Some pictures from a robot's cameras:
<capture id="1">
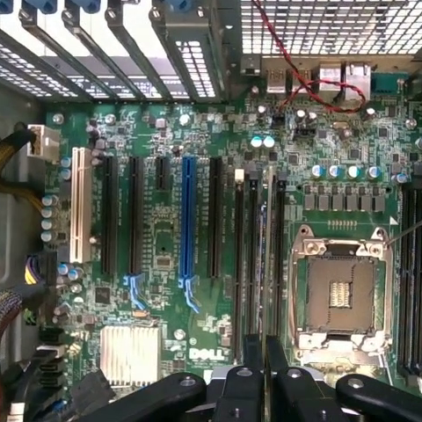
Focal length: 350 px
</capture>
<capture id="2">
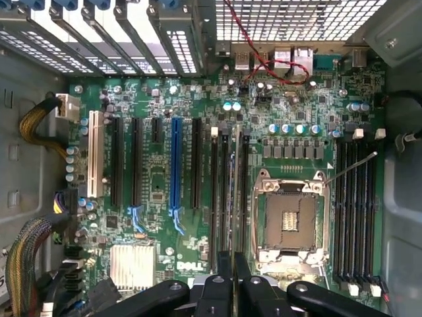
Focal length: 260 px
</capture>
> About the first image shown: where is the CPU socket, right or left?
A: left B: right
B
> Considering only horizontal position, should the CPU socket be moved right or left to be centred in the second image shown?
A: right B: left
B
